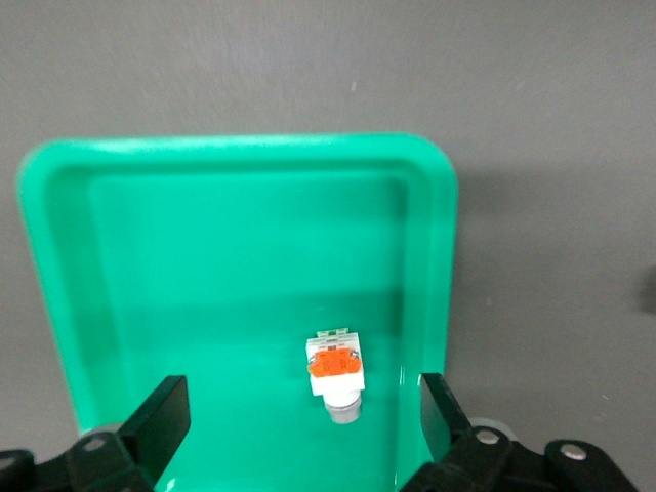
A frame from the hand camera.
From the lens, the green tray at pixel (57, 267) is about 0.25 metres away.
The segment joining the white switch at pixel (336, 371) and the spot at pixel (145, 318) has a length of 0.15 metres.
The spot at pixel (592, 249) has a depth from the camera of 0.27 metres.
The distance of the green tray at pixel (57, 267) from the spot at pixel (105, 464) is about 0.20 metres.
